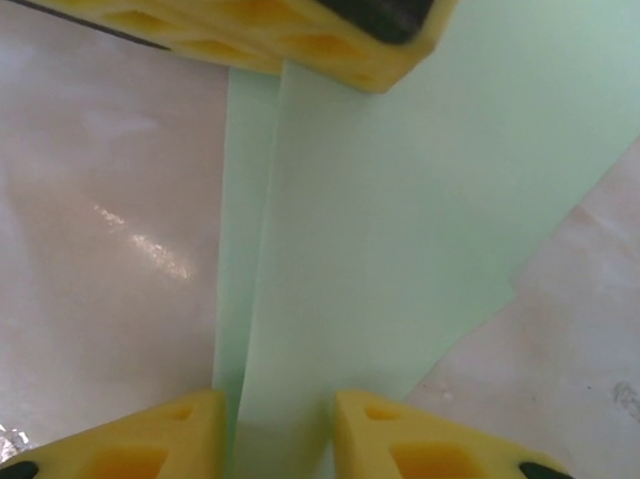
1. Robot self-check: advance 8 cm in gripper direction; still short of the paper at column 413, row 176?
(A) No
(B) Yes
(A)
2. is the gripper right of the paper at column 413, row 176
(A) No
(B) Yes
(A)
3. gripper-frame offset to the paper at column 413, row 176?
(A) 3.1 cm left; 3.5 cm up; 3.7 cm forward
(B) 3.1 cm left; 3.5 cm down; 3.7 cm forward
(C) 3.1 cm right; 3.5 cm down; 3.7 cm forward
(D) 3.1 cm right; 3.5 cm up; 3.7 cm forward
(D)
